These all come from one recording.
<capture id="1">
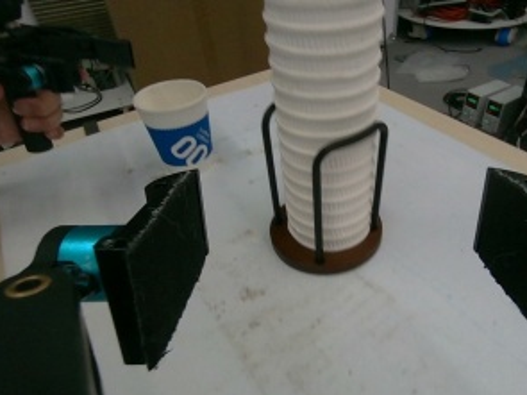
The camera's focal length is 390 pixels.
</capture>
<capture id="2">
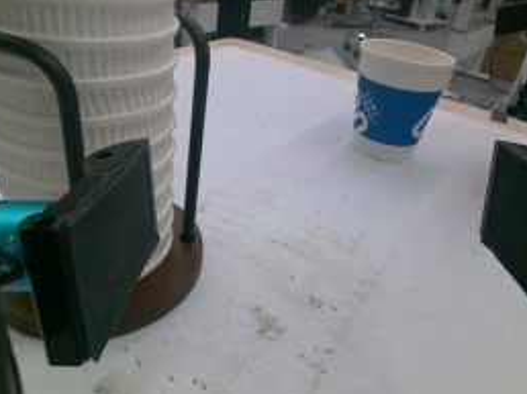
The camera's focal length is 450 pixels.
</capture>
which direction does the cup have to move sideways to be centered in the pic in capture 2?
left

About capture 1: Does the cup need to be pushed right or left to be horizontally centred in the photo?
right

